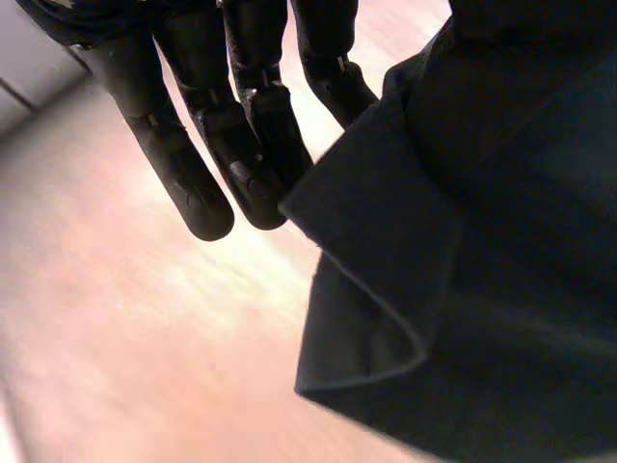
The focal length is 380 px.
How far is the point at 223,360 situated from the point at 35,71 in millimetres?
964

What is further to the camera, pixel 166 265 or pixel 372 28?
pixel 372 28

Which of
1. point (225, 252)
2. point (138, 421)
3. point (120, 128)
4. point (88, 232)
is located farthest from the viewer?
point (120, 128)

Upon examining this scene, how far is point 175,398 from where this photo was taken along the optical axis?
0.555m

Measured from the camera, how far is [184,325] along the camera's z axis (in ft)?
2.019

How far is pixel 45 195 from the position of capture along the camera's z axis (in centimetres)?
90.6

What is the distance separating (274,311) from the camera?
0.582 m

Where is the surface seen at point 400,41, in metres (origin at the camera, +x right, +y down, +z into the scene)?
(0.204, -0.433, 0.844)

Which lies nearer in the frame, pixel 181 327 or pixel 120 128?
pixel 181 327

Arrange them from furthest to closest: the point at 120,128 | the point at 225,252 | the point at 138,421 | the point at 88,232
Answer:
1. the point at 120,128
2. the point at 88,232
3. the point at 225,252
4. the point at 138,421

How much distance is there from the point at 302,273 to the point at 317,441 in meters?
0.237

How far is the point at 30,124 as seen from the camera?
111.3cm

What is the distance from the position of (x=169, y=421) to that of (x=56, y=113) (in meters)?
1.002

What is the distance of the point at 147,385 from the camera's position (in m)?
0.578

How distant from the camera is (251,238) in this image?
2.184 feet

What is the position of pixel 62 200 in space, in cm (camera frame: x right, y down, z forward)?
(-57.9, -8.1, 87.9)

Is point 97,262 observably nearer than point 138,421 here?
No

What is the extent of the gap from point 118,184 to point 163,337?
0.414m

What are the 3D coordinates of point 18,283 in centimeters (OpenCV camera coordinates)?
(-60.5, 10.1, 78.1)

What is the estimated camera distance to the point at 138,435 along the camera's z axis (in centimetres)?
54.3

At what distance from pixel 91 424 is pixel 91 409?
2.3 centimetres

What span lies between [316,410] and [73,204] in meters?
0.725

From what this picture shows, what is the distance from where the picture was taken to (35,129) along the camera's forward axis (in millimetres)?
1090
